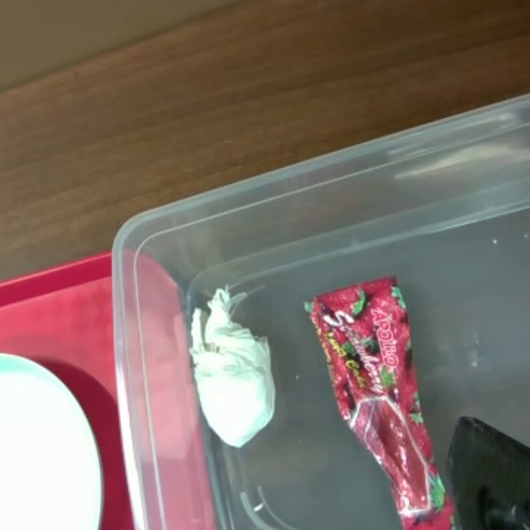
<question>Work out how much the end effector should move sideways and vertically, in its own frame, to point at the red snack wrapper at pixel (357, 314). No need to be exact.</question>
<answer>Right: 8cm, down: 7cm</answer>
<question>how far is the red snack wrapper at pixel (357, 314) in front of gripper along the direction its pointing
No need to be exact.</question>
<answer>Roughly 17cm</answer>
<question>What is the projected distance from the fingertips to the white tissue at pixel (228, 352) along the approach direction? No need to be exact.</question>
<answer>Roughly 16cm</answer>
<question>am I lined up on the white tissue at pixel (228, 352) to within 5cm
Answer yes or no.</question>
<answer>No</answer>
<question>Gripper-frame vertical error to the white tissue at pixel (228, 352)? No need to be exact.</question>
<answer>Down: 9cm</answer>
